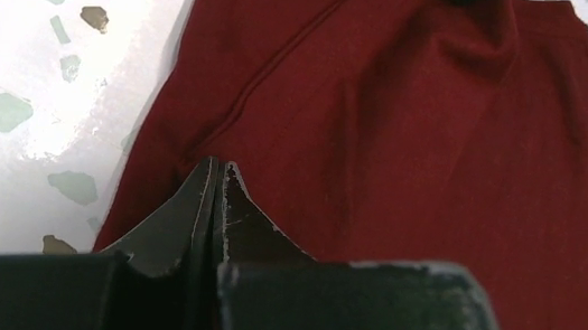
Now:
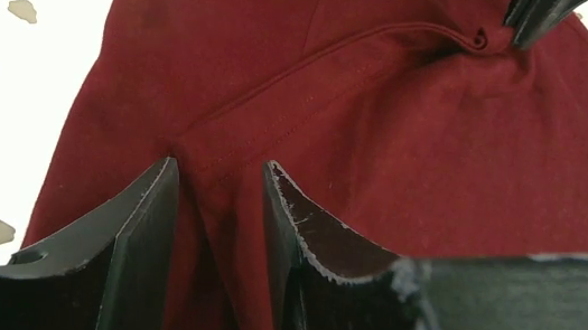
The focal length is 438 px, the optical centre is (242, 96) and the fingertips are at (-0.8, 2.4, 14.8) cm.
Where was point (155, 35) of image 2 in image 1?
[228, 58]
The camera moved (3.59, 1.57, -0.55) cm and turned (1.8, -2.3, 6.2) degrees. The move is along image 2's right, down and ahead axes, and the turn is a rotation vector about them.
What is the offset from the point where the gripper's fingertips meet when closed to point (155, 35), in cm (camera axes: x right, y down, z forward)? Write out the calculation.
In image 1: (228, 58)
Lens distortion: small
With the camera's turn undone = (228, 58) rotated by (-1.8, 2.3, -6.2) degrees = (242, 73)
Disparity in x = 242 − 155 = 87 px
Pixels from centre = 242 − 242 = 0 px
Depth = (focal length × move right − pixels from centre × move ahead) / disparity = (438 × 3.59 − 0 × (-0.55)) / 87 = (1572.42 − 0) / 87 = 1572.42 / 87 = 18.1 cm
Right of the camera = (x − centre x) × depth / focal length = (155 − 242) × 18.1 / 438 = -3.6 cm
Down from the camera = (y − centre y) × depth / focal length = (35 − 96) × 18.1 / 438 = -2.5 cm
From the fingertips = (right, down, depth) − fingertips = (-3.6, -2.5, 18.1) − (-0.8, 2.4, 14.8) = (-2.8, -4.9, 3.3) cm
Between the fingers? no
